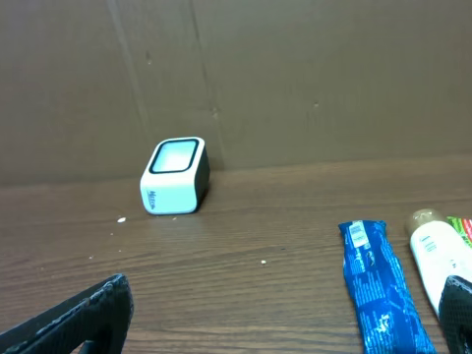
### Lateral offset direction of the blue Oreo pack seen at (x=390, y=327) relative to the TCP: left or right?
right

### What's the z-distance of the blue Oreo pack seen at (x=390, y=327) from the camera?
250 millimetres

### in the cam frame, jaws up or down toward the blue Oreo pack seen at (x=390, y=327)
down

